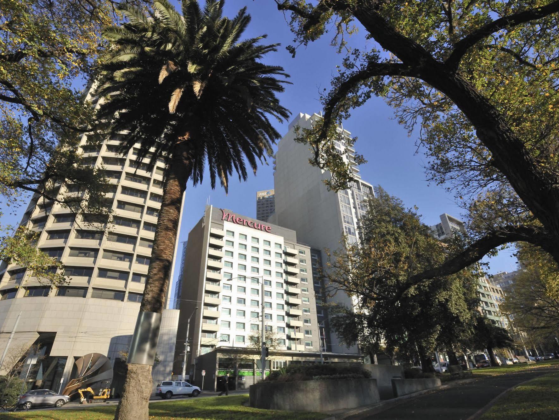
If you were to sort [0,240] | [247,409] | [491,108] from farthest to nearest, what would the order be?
[0,240]
[247,409]
[491,108]

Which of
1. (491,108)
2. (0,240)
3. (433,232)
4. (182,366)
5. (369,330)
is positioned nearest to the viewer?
(491,108)

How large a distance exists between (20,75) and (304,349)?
72899 mm

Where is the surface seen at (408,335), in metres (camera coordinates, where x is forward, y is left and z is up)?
(24.52, -10.55, -10.31)

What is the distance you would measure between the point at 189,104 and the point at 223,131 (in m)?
2.58

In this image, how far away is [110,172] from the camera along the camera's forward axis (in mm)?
56960

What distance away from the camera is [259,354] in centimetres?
5451

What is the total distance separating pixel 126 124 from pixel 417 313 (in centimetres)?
2371

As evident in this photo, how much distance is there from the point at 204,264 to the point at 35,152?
5580 centimetres

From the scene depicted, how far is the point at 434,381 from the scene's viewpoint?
1977cm

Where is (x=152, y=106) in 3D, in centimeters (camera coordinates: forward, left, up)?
(1336, 574, 467)

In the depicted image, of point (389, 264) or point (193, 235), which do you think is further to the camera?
point (193, 235)

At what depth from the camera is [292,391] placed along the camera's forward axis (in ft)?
38.4

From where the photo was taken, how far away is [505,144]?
557 centimetres

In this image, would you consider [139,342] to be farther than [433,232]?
No

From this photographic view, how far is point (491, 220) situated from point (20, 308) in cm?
5964

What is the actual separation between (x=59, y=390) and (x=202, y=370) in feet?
63.9

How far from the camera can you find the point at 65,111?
11464mm

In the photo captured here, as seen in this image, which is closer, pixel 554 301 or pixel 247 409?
pixel 247 409

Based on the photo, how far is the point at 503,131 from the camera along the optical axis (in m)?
5.63

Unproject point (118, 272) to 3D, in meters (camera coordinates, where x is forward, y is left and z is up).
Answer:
(51.30, 28.07, -10.94)

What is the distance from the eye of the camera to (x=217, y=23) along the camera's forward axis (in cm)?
1342

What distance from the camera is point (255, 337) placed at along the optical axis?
5550cm
